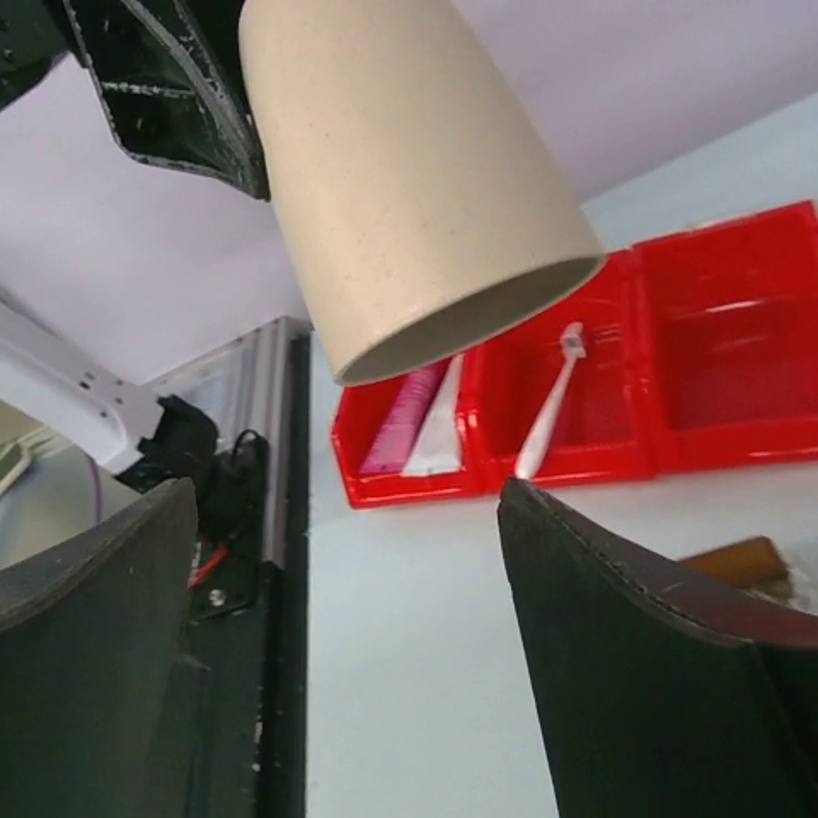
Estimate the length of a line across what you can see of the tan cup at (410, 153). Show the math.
Physical size ≈ 6.7 cm
Endpoints: (274, 206), (522, 110)
Size in the image = √((522 - 274)² + (206 - 110)²) = 266 px
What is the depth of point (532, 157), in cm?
15.6
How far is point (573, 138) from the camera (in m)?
0.706
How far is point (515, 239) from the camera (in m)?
0.145
